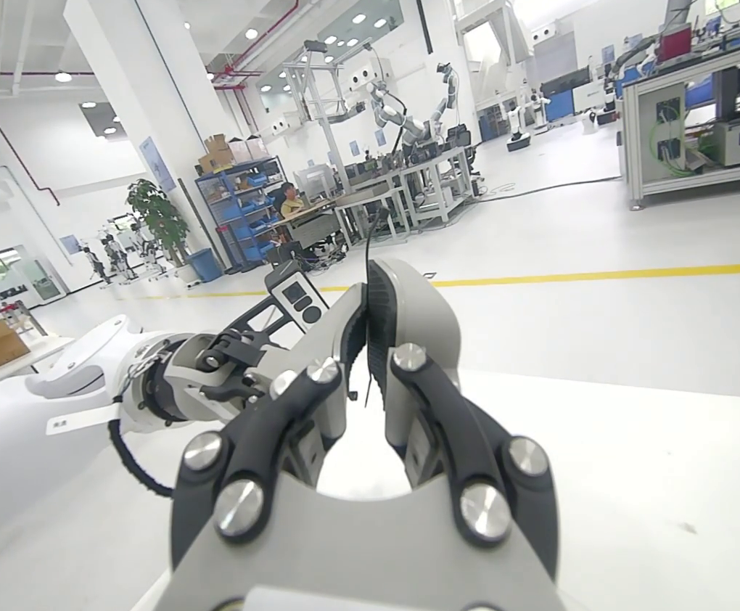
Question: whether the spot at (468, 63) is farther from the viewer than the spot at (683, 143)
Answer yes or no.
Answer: yes

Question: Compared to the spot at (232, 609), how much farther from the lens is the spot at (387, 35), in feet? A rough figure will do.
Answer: 18 feet

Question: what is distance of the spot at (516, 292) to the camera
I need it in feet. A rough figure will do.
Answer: 7 feet

